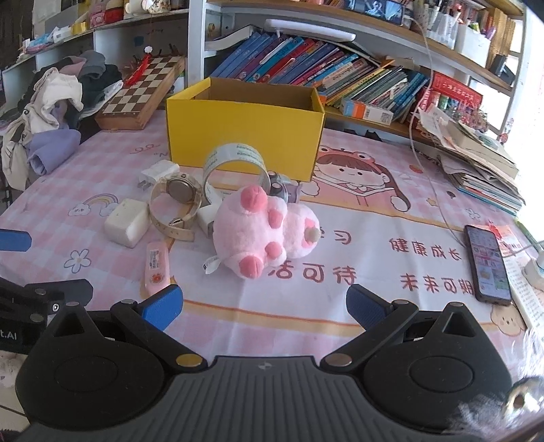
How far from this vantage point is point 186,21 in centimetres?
69.0

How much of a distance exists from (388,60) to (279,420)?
2.612ft

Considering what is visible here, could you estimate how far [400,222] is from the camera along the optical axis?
354 mm

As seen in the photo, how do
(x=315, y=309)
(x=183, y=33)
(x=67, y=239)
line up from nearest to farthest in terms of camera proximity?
(x=315, y=309) < (x=67, y=239) < (x=183, y=33)

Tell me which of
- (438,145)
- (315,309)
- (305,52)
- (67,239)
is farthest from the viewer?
(305,52)

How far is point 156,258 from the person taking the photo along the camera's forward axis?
0.799 ft

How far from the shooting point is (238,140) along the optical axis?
0.37 m

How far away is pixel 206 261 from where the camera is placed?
9.85 inches

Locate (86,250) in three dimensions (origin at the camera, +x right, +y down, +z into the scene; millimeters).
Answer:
(-218, 30, 258)

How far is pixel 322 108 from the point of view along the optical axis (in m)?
0.35

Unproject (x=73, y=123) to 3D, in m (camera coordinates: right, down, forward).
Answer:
(-0.463, -0.250, 0.453)

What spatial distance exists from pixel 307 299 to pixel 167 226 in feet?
0.56

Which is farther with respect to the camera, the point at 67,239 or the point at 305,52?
the point at 305,52

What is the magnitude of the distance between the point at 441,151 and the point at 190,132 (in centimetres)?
58.5

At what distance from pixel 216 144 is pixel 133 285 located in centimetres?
24.6

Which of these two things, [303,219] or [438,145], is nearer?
[303,219]

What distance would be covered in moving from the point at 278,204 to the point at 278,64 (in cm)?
57.6

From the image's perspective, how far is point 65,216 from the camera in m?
0.30

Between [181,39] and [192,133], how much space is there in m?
0.70

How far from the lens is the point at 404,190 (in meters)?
0.43

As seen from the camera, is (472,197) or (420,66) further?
(420,66)

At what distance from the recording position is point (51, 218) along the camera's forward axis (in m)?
0.29

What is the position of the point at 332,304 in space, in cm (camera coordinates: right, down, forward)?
(7.0, 8.0, 24.3)
